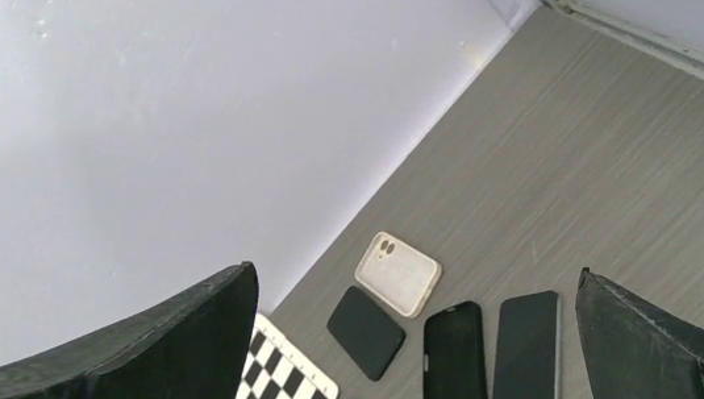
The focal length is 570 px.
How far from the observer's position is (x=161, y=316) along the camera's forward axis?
11.2 centimetres

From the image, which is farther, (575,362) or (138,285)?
(138,285)

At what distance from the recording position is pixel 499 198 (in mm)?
659

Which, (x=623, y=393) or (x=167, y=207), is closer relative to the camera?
(x=623, y=393)

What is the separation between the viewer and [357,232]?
33.98 inches

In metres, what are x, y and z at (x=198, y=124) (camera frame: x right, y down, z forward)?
(-0.201, -0.099, 0.792)

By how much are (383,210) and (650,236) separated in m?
0.417

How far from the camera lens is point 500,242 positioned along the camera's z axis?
625 millimetres

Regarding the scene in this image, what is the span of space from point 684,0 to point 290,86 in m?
0.492

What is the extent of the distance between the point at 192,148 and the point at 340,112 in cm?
20.7

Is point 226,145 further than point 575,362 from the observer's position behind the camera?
Yes

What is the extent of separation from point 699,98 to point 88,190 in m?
0.744

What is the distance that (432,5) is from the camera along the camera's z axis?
785 millimetres

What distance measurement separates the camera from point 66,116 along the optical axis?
75.0 cm

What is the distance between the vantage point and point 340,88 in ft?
2.669

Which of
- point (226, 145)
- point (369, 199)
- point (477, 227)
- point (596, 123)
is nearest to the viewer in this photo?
point (596, 123)

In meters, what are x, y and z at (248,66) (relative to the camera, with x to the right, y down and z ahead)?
(-0.132, -0.172, 0.769)

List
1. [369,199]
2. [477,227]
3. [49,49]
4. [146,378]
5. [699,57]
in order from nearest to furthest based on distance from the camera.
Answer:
[146,378] → [699,57] → [477,227] → [49,49] → [369,199]

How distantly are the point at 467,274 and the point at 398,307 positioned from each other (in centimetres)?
10.6

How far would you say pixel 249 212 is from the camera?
34.46 inches

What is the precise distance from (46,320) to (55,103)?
13.34 inches

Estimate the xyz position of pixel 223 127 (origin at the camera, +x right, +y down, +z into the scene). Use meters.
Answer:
(-0.171, -0.097, 0.803)

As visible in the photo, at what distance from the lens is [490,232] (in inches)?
25.39
